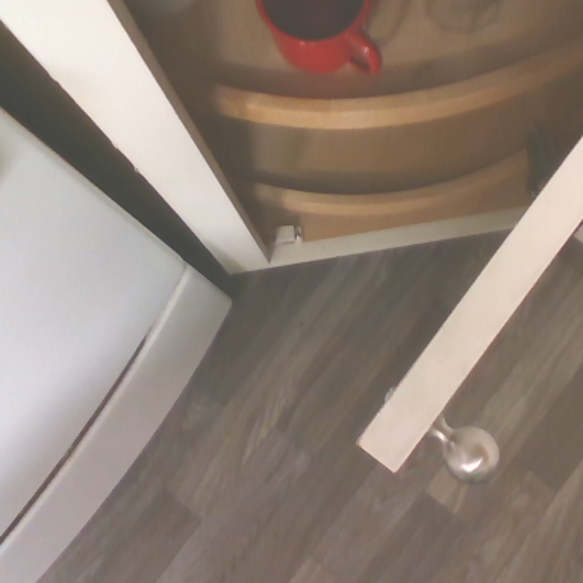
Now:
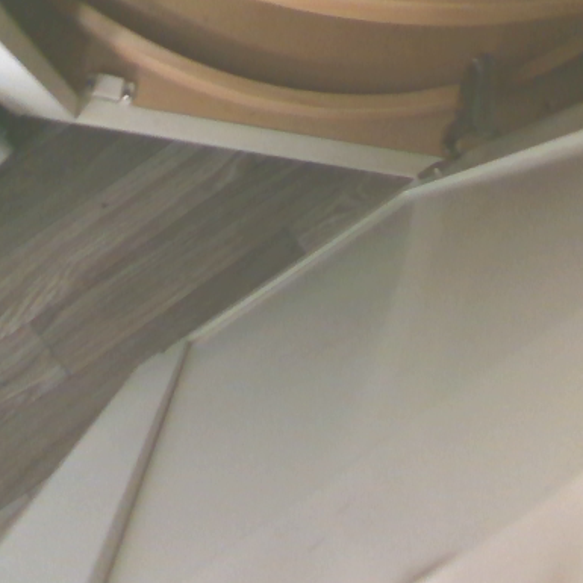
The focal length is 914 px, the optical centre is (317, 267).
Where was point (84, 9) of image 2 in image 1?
[258, 186]
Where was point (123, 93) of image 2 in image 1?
[295, 235]
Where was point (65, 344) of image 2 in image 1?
[304, 434]
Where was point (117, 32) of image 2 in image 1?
[283, 193]
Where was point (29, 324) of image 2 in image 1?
[275, 427]
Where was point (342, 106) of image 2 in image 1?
[449, 191]
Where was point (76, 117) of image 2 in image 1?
[269, 262]
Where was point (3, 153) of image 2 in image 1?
[229, 304]
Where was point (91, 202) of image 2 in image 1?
[291, 324]
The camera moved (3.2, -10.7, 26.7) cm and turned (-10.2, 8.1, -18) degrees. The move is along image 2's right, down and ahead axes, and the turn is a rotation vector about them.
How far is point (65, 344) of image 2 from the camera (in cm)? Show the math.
Same point in image 1: (304, 434)
Lens distortion: small
Corrected for the turn = (304, 434) rotated by (10.2, -8.1, 18) degrees = (151, 241)
Parallax in y = 241 − 344 = -103 px
Pixels from centre = 241 − 267 = -26 px
Depth = (focal length × move down − pixels from centre × move ahead) / parallax = (914 × (-10.7) − (-26) × 26.7) / (-103) = (-9779.8 − (-694.2)) / (-103) = -9085.6 / (-103) = 88.2 cm
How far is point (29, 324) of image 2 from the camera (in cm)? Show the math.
Same point in image 1: (275, 427)
Lens distortion: small
Corrected for the turn = (275, 427) rotated by (10.2, -8.1, 18) degrees = (124, 225)
Parallax in y = 225 − 324 = -99 px
Pixels from centre = 225 − 267 = -42 px
Depth = (focal length × move down − pixels from centre × move ahead) / parallax = (914 × (-10.7) − (-42) × 26.7) / (-99) = (-9779.8 − (-1121.4)) / (-99) = -8658.4 / (-99) = 87.5 cm
